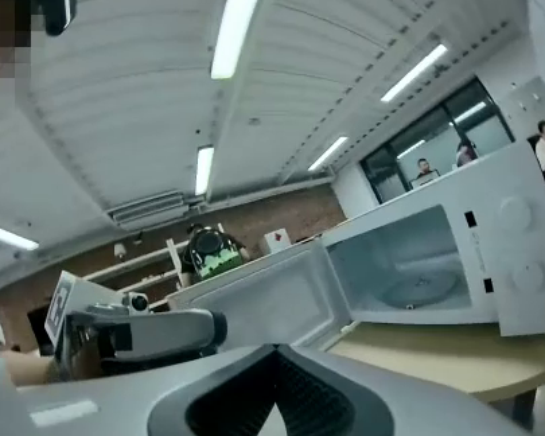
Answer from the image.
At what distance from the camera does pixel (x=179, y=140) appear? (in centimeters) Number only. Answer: 281.8
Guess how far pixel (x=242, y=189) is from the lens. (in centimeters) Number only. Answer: 505.6
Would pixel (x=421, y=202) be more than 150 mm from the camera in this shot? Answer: Yes
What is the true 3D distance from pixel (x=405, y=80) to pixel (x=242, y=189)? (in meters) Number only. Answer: 3.986
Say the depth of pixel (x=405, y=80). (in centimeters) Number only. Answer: 251.8
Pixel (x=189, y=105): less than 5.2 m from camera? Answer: Yes
